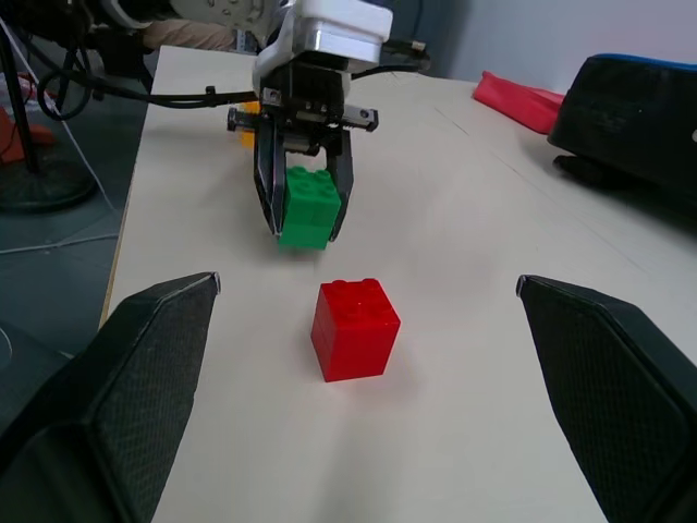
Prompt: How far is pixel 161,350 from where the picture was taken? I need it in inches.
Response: Approximately 2.8 in

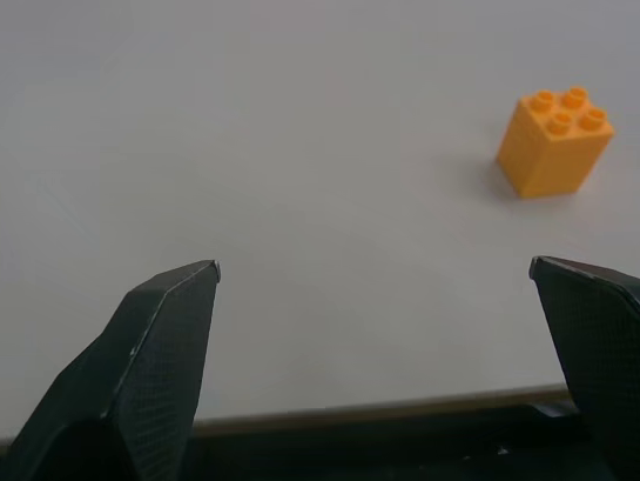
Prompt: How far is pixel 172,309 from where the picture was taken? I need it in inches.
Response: Approximately 2.9 in

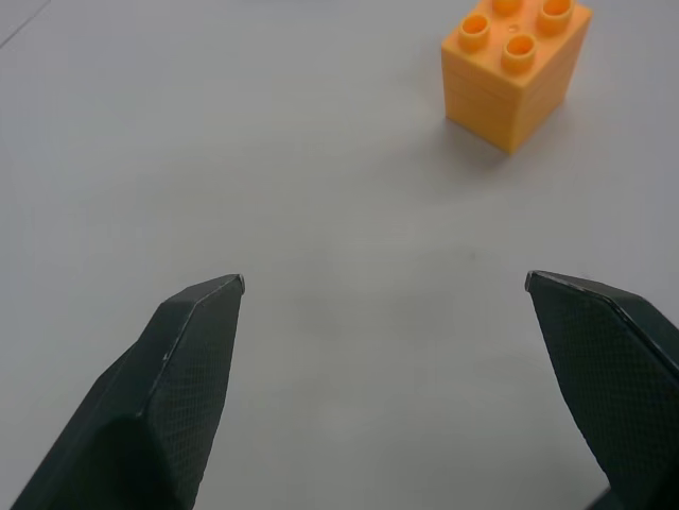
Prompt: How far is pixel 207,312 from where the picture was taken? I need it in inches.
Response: Approximately 3.0 in

